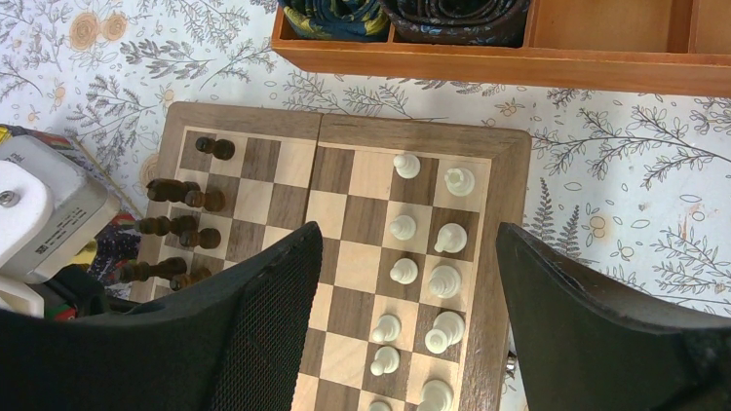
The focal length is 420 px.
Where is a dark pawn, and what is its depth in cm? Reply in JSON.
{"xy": [220, 148], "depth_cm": 30.6}
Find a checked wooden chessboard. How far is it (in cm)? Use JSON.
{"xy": [309, 171], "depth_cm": 29.5}
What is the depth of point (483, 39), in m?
0.239
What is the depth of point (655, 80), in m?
0.242
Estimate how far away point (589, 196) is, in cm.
26.6
